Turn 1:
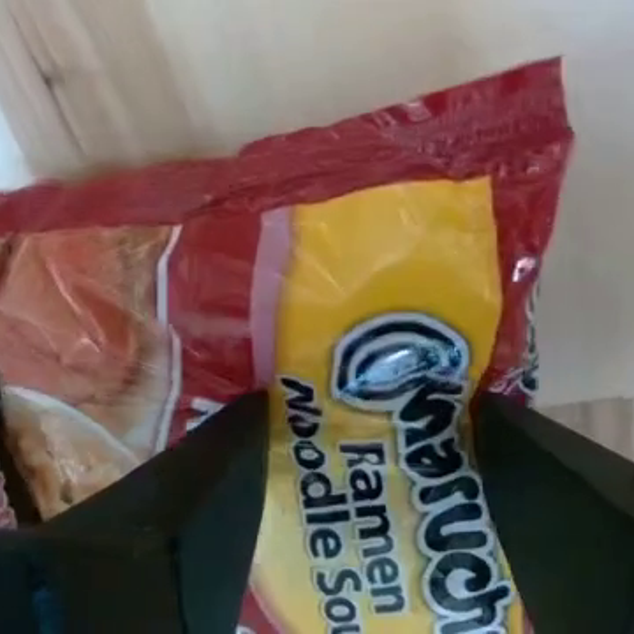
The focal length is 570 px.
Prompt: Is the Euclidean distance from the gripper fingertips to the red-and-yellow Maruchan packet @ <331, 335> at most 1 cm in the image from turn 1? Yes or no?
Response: no

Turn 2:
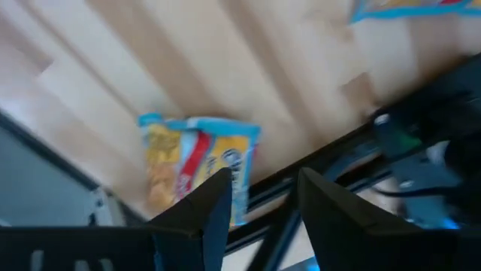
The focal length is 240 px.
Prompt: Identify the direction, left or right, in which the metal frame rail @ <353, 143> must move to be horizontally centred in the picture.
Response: left

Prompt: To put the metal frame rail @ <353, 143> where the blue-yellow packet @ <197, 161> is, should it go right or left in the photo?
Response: left

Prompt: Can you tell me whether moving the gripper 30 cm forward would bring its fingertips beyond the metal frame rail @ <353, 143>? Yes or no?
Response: yes

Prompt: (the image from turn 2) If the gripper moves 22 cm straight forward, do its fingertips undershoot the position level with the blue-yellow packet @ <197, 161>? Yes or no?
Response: no

